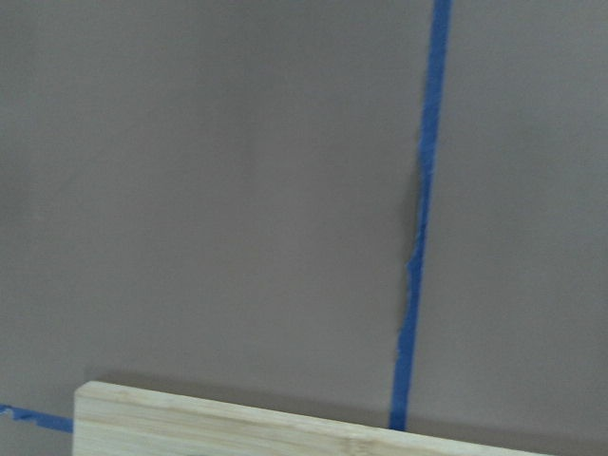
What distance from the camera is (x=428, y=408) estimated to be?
10.42 inches

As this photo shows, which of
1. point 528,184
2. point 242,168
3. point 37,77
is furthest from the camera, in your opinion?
point 37,77

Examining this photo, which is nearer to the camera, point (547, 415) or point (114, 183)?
point (547, 415)

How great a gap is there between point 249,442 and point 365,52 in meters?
0.245

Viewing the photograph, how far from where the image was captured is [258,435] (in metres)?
0.267

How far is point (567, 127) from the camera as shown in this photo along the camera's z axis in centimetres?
24.2

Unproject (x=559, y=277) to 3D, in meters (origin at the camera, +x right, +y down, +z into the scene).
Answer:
(0.143, 0.029, 0.247)

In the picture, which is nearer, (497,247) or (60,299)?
(497,247)

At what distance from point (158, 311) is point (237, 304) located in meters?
0.056

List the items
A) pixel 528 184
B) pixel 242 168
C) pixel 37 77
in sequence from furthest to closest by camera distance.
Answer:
pixel 37 77 → pixel 242 168 → pixel 528 184

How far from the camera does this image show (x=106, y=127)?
0.292m

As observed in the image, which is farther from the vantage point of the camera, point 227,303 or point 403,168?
point 227,303

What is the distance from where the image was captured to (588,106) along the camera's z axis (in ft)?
0.784

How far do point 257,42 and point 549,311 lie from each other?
0.234m

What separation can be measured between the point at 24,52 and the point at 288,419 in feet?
0.988

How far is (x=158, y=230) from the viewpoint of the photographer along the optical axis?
0.290 metres

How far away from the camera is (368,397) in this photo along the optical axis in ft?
0.891

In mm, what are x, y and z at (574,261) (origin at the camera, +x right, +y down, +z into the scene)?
(150, 20, 245)

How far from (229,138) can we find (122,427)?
0.198 metres

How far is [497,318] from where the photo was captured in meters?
0.254

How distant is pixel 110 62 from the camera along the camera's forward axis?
11.38 inches

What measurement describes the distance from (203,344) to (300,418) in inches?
3.07

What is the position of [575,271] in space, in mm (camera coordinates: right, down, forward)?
(151, 25, 245)
